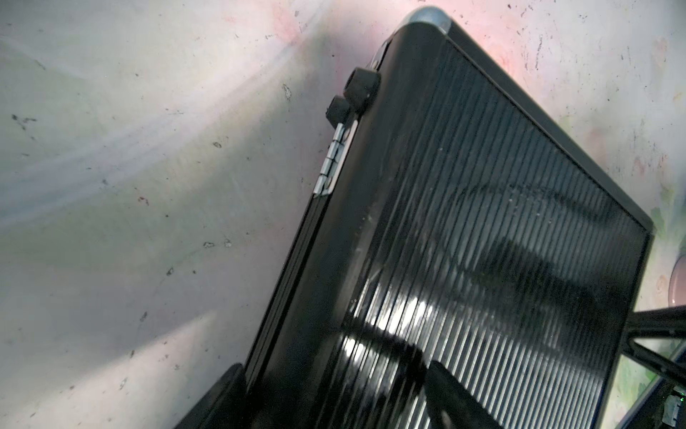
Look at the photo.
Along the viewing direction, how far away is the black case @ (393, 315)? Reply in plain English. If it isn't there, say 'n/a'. Looks like 8.7 cm.
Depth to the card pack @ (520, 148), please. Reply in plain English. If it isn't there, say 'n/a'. n/a
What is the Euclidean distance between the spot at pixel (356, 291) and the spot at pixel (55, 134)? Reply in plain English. It's about 13.5 cm.
